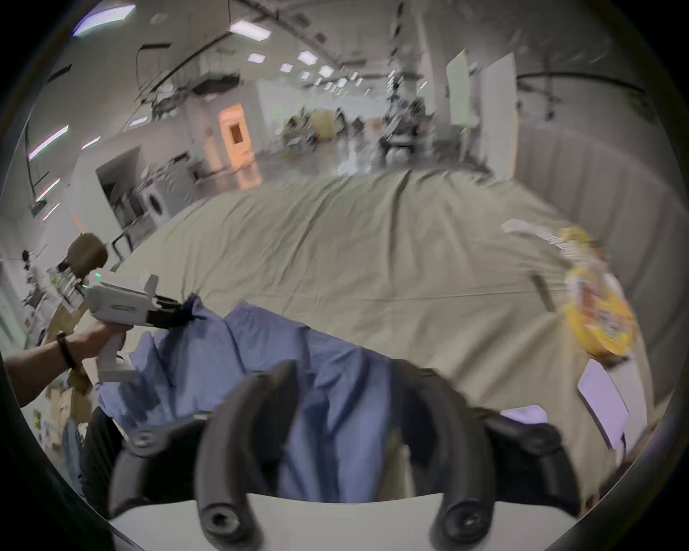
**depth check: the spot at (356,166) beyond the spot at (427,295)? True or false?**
True

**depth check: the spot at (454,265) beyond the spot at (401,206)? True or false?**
False

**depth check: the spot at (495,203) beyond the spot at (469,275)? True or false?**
True

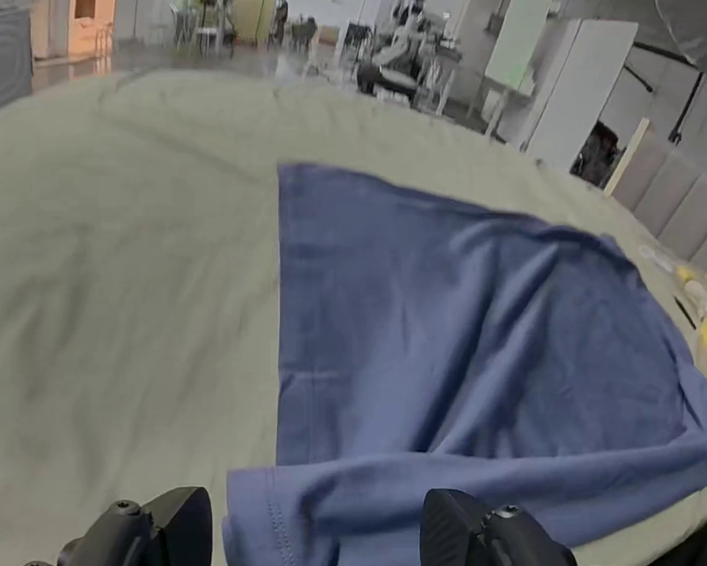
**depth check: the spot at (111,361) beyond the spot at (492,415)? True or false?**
False

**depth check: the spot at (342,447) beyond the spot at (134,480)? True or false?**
True

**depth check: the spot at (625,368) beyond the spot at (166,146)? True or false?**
False

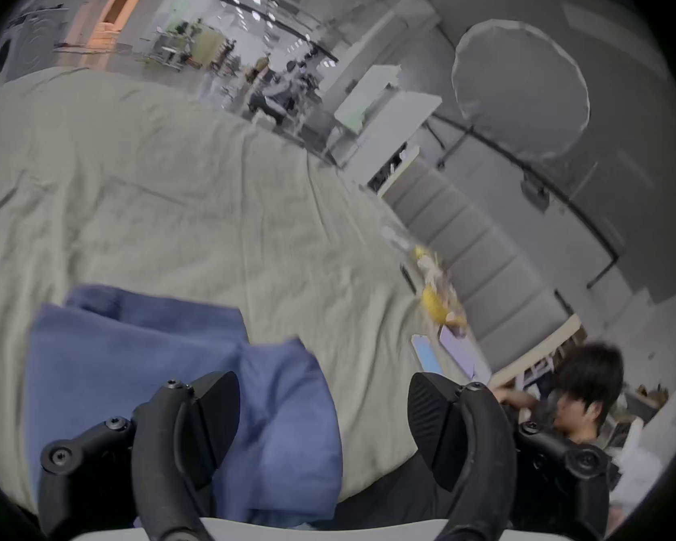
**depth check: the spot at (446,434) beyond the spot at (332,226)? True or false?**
False

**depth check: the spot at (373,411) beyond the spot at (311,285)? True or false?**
False

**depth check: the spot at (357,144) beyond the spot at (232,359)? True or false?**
True

